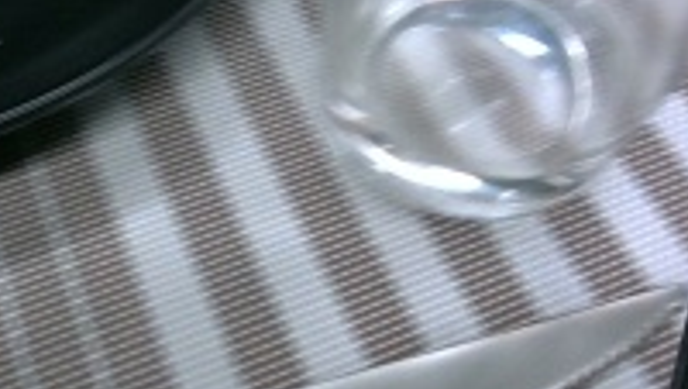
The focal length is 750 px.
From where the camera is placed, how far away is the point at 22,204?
0.147m

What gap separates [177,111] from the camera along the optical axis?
0.163m

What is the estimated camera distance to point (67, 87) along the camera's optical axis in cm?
13.4

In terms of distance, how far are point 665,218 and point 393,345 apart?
0.063 metres

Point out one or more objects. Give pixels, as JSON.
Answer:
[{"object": "glass", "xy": [479, 70]}]

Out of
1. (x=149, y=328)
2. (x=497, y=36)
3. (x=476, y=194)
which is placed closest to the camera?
(x=149, y=328)

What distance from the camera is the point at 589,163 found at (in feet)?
0.545

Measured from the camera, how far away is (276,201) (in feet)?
0.505

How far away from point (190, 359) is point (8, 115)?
2.19 inches

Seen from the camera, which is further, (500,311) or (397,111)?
(397,111)

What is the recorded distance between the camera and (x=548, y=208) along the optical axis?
0.522ft

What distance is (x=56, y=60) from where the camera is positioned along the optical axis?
0.140m

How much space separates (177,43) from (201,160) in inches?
1.31

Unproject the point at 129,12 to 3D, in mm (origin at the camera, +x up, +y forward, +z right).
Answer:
(37, 147, -43)

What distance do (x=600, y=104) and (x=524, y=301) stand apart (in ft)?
0.172

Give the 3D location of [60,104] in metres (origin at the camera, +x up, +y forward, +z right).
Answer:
(0.017, 0.133, -0.053)

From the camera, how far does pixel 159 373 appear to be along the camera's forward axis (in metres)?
0.132
